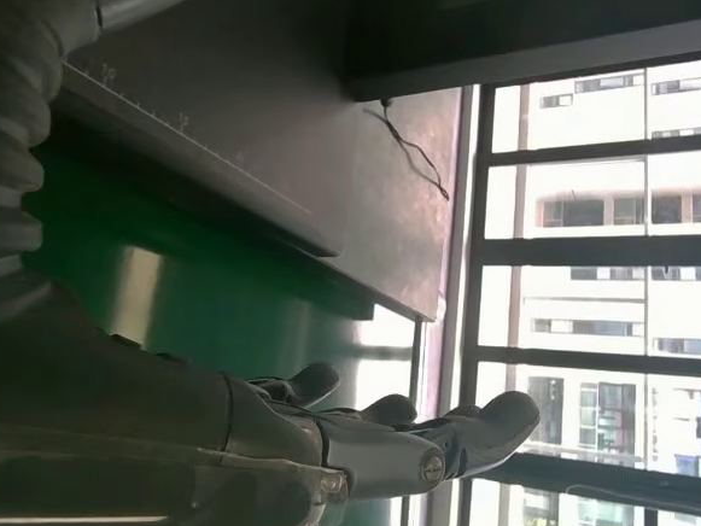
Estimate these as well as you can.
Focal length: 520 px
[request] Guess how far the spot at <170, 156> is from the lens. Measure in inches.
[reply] 10.4 inches from the camera.
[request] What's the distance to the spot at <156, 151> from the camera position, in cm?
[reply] 26.0 centimeters or so.
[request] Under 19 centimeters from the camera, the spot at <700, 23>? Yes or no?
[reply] no
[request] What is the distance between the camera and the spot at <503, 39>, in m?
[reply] Somewhere near 0.349 meters.
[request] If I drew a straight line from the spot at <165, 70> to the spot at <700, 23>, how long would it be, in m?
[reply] My estimate is 0.300 meters.
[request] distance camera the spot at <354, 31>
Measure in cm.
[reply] Looks like 41.0 centimeters.
